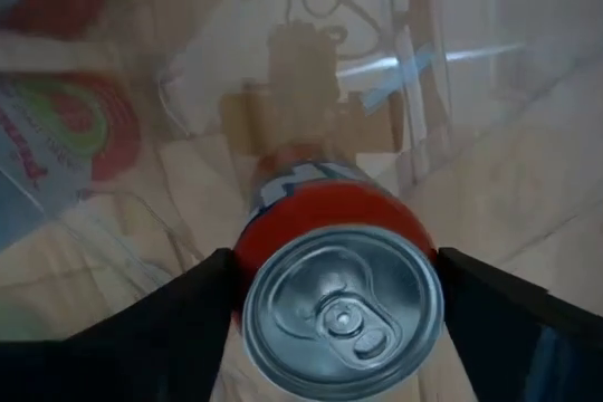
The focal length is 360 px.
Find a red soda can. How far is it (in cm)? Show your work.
Location: (342, 310)
Edges: (243, 278), (431, 264)
Span in pixels = sqrt((431 - 243)^2 + (278 - 264)^2) = 189 px
True span: about 4.9 cm
Depth = focal length * true span / span in pixels = 360 * 4.9 / 189 = 9.3 cm
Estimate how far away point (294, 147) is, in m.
0.210
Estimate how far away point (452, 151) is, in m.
0.209
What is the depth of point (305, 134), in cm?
20.8
